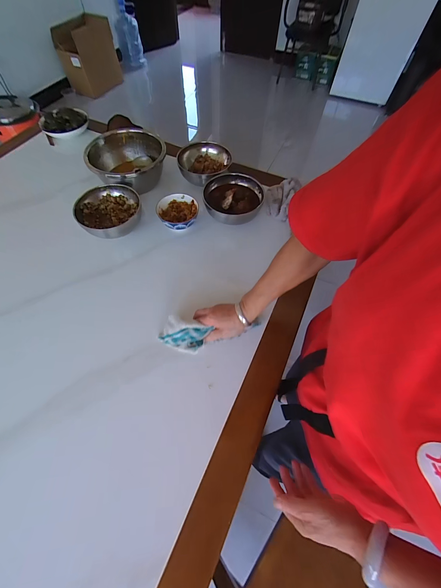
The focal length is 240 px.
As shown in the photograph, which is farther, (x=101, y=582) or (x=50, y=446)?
(x=50, y=446)

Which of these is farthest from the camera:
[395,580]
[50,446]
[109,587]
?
[50,446]

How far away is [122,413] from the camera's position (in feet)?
1.538

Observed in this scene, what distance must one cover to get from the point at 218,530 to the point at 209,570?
0.045m

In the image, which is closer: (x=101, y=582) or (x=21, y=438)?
(x=101, y=582)

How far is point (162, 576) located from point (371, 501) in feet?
1.074

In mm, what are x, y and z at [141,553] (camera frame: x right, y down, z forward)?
(-122, 405, 376)

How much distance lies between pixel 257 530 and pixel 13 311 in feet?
3.398

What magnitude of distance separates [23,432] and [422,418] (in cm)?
60.9

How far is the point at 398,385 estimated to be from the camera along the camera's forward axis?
17.9 centimetres

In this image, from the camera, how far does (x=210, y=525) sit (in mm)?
382

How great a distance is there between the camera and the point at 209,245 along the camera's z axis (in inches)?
27.11

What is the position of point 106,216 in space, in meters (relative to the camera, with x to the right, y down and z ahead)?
(-0.328, -0.221, 0.693)

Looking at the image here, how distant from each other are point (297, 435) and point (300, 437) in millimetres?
13

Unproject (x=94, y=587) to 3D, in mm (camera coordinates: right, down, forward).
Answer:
(-184, 428, 353)

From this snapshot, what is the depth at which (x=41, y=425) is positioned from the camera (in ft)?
1.492

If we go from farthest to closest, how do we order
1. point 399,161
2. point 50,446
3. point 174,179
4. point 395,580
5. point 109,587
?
point 174,179, point 50,446, point 109,587, point 395,580, point 399,161

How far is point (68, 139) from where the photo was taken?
93.3 cm

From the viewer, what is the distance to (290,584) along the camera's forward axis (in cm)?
58.1

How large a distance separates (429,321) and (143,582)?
0.523 meters

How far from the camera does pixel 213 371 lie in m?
0.513

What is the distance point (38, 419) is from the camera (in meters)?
0.460

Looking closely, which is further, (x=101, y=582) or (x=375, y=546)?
(x=101, y=582)
